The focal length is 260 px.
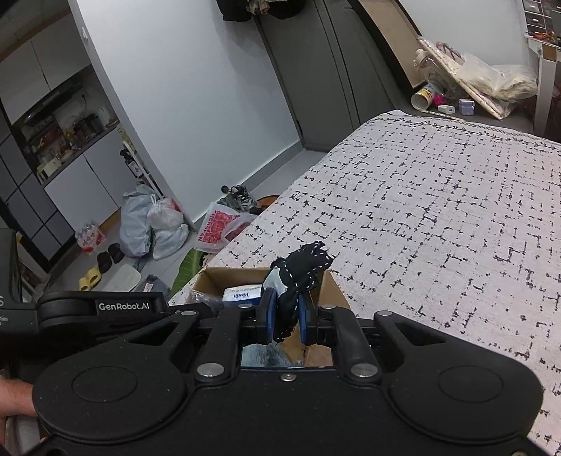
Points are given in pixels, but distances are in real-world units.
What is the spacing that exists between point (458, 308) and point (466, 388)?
242 millimetres

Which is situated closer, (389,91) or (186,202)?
(389,91)

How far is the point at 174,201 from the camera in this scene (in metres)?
1.32

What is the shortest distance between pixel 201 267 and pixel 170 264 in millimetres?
242

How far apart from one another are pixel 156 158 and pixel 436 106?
1.23 meters

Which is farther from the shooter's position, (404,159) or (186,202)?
(186,202)

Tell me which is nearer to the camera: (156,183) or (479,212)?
(479,212)

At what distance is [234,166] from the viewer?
1.46 metres

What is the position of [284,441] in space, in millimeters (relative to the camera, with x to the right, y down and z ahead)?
(-1, 38, 36)

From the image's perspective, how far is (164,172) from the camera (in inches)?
47.08

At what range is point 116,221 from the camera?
2.00m

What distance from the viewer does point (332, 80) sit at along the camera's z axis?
4.019 feet

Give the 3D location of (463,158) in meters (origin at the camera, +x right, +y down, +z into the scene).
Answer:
(0.334, -0.140, 0.403)

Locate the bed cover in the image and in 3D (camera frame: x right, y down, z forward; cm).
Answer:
[438,210], at (22.0, -3.0, 33.7)

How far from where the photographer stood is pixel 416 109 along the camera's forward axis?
706mm

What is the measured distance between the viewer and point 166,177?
3.966 ft

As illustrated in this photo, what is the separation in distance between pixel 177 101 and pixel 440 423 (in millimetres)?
1405

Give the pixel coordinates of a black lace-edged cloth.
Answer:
[305, 267]

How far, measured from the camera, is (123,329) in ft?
0.37
